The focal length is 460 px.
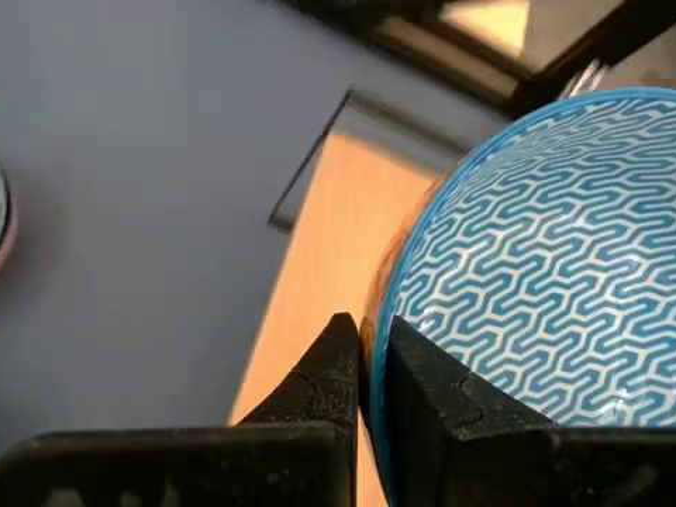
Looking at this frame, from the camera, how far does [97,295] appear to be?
0.34 metres

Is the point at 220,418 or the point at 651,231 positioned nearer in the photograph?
the point at 651,231

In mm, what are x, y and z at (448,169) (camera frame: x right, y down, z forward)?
(118, -90, 494)

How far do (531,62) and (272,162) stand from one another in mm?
322

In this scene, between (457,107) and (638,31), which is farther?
(457,107)

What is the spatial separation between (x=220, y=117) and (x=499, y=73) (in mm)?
319

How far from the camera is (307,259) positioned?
0.791 feet

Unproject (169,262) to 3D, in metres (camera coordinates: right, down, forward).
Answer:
(-0.135, 0.007, 0.362)

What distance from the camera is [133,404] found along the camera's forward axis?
326 millimetres

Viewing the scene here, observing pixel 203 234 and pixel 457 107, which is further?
pixel 457 107

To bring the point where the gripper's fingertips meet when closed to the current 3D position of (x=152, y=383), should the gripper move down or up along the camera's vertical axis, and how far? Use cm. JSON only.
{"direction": "down", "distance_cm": 7.7}

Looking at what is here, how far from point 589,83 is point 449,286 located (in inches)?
17.95

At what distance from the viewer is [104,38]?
391 mm

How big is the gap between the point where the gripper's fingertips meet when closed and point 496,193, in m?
0.05

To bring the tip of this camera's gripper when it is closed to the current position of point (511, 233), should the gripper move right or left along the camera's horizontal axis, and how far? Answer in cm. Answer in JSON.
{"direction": "right", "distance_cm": 4.0}

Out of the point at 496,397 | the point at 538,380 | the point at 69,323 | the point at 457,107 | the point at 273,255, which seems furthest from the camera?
the point at 457,107

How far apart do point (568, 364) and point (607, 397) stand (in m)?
0.01

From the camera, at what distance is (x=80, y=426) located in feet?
1.01

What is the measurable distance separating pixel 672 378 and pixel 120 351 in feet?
1.07

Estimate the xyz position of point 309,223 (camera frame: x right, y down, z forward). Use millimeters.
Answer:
(-16, -16, 247)

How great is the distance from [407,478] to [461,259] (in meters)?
0.06

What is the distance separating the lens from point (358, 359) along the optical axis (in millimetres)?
83

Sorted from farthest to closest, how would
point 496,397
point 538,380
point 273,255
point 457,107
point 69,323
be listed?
point 457,107
point 273,255
point 69,323
point 538,380
point 496,397

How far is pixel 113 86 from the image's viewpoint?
0.38 m

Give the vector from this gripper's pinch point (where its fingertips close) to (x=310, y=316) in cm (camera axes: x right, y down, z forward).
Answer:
(-2.1, 1.2, 12.4)

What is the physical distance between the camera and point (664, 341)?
13.3 centimetres

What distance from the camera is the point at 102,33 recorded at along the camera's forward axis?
391mm
